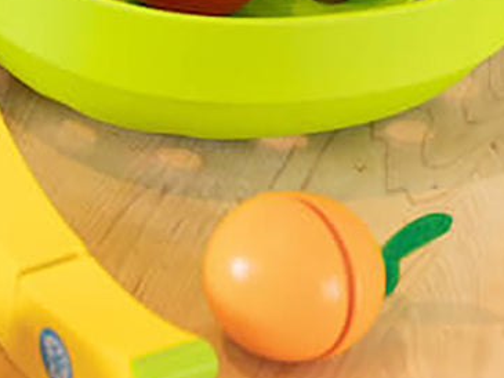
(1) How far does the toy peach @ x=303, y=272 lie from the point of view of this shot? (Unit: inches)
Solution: 38.8 in
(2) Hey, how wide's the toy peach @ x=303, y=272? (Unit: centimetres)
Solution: 5.4 cm
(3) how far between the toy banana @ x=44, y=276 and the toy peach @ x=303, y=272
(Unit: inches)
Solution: 3.2 in
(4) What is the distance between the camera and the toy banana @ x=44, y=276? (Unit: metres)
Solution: 0.985 m
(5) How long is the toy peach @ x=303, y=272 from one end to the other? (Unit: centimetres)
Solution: 8.1 cm
